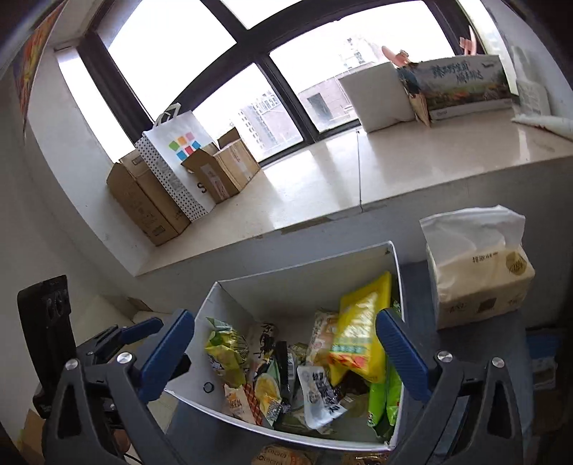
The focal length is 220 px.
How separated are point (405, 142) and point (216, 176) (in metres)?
0.598

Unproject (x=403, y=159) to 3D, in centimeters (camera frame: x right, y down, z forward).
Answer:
(21.4, -15.6, 32.8)

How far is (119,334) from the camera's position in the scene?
0.179m

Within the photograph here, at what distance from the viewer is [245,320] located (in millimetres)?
398

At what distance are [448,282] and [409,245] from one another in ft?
0.419

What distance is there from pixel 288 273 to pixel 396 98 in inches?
21.08

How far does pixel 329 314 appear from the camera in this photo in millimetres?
287

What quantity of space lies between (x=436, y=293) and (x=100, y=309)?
1443 millimetres

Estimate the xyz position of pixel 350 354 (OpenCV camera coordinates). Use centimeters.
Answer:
(6.8, 10.7, 19.4)

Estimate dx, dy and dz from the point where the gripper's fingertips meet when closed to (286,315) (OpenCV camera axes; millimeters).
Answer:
(6, 79, 235)

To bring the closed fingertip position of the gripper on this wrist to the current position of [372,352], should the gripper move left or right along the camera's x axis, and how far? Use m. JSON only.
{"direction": "right", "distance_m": 0.084}

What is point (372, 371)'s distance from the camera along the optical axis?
16.6 cm

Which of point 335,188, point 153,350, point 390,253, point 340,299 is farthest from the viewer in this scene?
point 335,188

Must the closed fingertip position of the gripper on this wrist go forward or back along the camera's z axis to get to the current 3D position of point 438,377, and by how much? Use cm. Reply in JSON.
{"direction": "back", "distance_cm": 7.5}

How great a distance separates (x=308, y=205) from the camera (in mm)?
381

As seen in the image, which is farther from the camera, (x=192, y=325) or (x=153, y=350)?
(x=192, y=325)

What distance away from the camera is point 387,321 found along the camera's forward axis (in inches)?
3.69

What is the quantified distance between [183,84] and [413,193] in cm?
103.3

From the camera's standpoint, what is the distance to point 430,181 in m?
0.243

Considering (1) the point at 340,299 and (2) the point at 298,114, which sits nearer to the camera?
(1) the point at 340,299

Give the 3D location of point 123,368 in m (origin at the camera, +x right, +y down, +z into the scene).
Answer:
(-0.058, 0.044, 0.055)

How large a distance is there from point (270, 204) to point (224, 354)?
13.00 inches

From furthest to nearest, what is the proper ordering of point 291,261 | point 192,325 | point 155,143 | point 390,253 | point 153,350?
point 155,143 > point 291,261 > point 390,253 > point 192,325 > point 153,350

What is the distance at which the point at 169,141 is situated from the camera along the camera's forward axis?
67.2 centimetres

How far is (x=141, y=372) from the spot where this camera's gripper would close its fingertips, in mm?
89

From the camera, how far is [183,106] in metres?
0.775
